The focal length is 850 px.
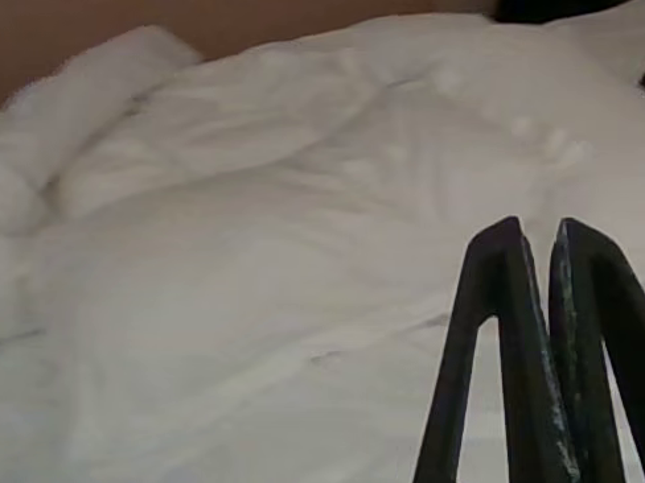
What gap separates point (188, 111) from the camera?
5.551 ft

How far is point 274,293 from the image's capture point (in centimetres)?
112.5

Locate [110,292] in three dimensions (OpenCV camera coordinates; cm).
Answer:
(-25.2, 6.5, 111.8)

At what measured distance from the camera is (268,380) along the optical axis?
111.5 cm

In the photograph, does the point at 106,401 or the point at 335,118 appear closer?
the point at 106,401

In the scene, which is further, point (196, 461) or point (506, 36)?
point (506, 36)

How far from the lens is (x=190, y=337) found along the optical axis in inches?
43.18

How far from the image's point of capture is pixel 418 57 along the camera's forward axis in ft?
4.984

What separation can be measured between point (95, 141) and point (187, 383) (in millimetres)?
631

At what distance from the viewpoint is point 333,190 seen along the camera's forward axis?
1.203 meters

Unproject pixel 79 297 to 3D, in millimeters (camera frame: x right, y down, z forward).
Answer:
(-290, 72, 1131)

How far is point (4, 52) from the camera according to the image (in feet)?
8.020

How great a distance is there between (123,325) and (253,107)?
669mm

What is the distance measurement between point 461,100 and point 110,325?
636mm

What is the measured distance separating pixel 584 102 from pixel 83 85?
0.871 metres

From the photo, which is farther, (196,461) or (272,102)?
(272,102)

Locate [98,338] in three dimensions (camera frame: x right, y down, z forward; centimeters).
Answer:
(-26.1, 11.9, 109.4)

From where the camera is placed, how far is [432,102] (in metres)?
1.352

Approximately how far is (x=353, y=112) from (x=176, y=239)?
0.409m

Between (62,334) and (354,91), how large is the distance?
27.01 inches

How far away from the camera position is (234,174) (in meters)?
1.286
